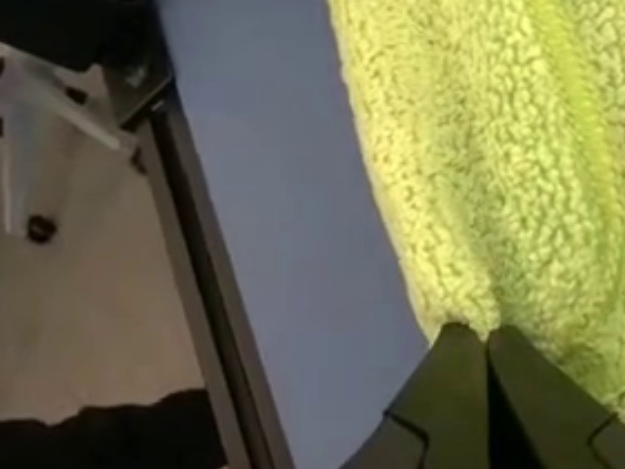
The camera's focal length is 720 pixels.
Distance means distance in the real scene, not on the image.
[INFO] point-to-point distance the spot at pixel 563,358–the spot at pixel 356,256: 3 in
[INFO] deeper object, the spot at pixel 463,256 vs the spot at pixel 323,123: the spot at pixel 323,123
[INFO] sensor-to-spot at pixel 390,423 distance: 3 in
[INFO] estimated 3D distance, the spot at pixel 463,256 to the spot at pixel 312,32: 4 in
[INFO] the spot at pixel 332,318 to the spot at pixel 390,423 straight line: 4 in
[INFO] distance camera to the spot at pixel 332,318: 7 in
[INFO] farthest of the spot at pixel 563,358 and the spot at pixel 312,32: the spot at pixel 312,32
